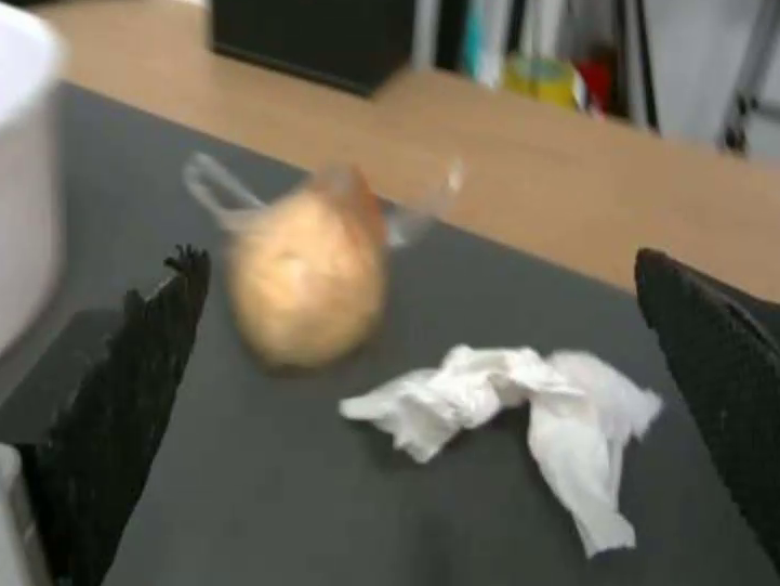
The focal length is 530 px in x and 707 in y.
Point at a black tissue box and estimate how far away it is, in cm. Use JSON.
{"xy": [322, 17], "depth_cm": 53.8}
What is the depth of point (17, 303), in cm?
26.2
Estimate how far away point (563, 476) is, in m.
0.223
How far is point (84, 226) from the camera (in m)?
0.339
